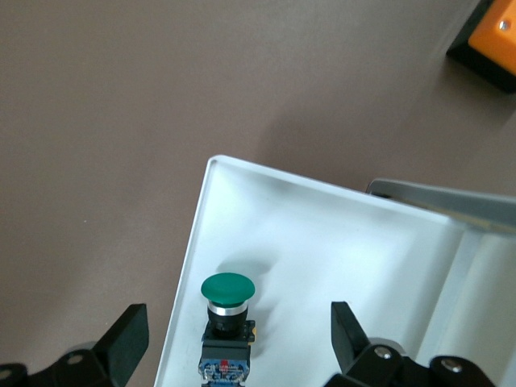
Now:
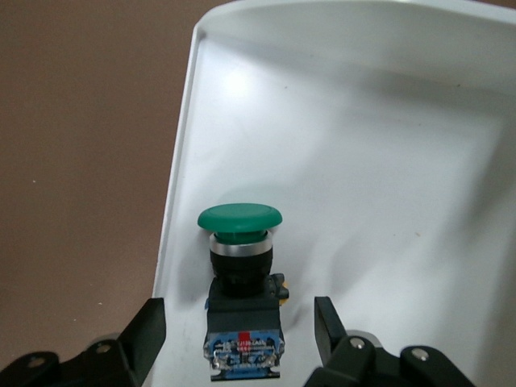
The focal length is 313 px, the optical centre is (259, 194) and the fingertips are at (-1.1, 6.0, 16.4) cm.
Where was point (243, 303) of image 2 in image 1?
[225, 343]
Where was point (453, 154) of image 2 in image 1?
[379, 251]
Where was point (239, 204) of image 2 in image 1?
[230, 275]
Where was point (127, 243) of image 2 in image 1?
[151, 272]
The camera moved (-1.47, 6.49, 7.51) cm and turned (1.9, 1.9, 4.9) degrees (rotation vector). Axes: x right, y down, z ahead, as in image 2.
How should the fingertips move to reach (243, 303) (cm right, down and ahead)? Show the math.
Match in image 1: (225, 343)
Lens distortion: small
Without the rotation = (225, 343) rotated by (-1.9, -1.9, -4.9) degrees = (227, 359)
Parallax in y = 359 − 303 = 56 px
Pixels from centre = 359 − 194 = 165 px
Depth = (focal length × move down − pixels from centre × move ahead) / parallax = (313 × 6.49 − 165 × 7.51) / 56 = (2031.37 − 1239.15) / 56 = 792.22 / 56 = 14.1 cm
Right of the camera = (x − centre x) × depth / focal length = (243 − 259) × 14.1 / 313 = -0.7 cm
Down from the camera = (y − centre y) × depth / focal length = (303 − 194) × 14.1 / 313 = 4.9 cm
From the fingertips = (right, down, depth) − fingertips = (-0.7, 4.9, 14.1) − (-1.1, 6.0, 16.4) = (0.4, -1.1, -2.3) cm
Would closing now pinch that exact spot? maybe
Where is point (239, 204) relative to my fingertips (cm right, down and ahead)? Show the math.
Match in image 1: (230, 275)
Lens distortion: small
Without the rotation = (230, 275) rotated by (-1.9, -1.9, -4.9) degrees = (227, 289)
Parallax in y = 289 − 204 = 85 px
Pixels from centre = 289 − 194 = 95 px
Depth = (focal length × move down − pixels from centre × move ahead) / parallax = (313 × 6.49 − 95 × 7.51) / 85 = (2031.37 − 713.45) / 85 = 1317.92 / 85 = 15.5 cm
Right of the camera = (x − centre x) × depth / focal length = (239 − 259) × 15.5 / 313 = -1.0 cm
Down from the camera = (y − centre y) × depth / focal length = (204 − 194) × 15.5 / 313 = 0.5 cm
From the fingertips = (right, down, depth) − fingertips = (-1.0, 0.5, 15.5) − (-1.1, 6.0, 16.4) = (0.1, -5.5, -0.9) cm
Would closing now pinch that exact spot? no
